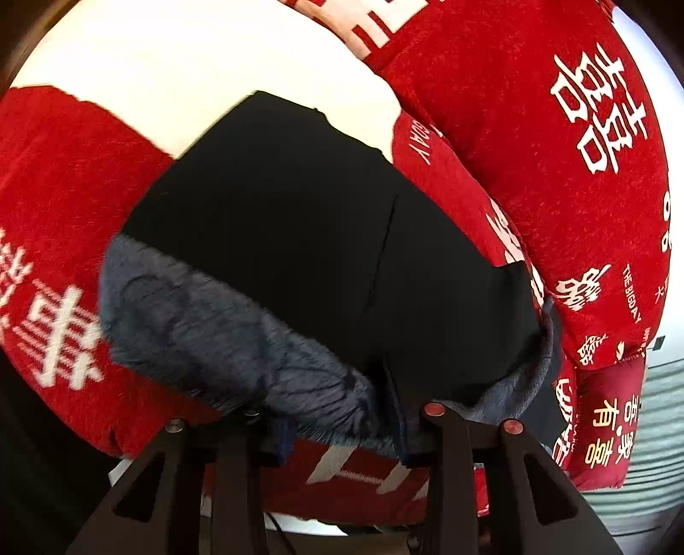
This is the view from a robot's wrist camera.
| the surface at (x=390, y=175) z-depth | 17.4 cm |
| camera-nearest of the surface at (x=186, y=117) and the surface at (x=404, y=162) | the surface at (x=186, y=117) |
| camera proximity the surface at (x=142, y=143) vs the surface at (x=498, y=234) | the surface at (x=142, y=143) |
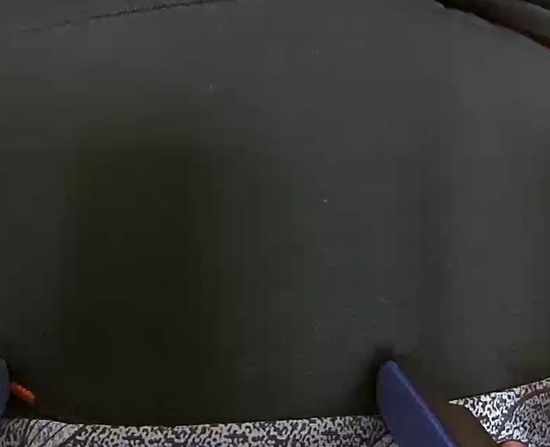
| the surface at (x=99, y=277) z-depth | 10.5 cm |
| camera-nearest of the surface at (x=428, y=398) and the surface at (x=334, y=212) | the surface at (x=428, y=398) |
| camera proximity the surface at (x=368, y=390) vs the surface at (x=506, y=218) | the surface at (x=368, y=390) |
